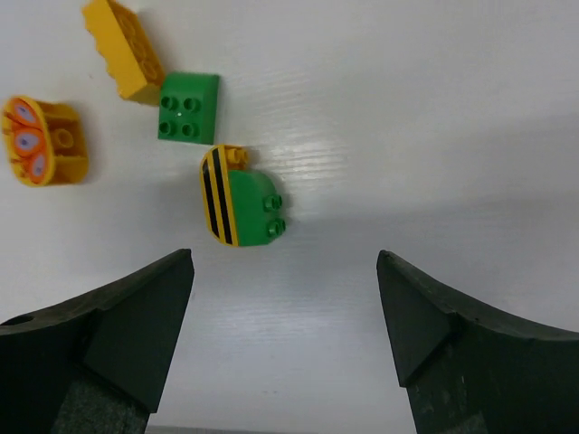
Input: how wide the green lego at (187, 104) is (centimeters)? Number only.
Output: 3.5
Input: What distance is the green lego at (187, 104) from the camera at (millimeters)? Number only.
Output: 225
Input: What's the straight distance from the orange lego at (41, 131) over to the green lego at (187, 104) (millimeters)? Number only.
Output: 105
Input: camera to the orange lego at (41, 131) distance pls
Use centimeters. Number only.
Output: 23.7
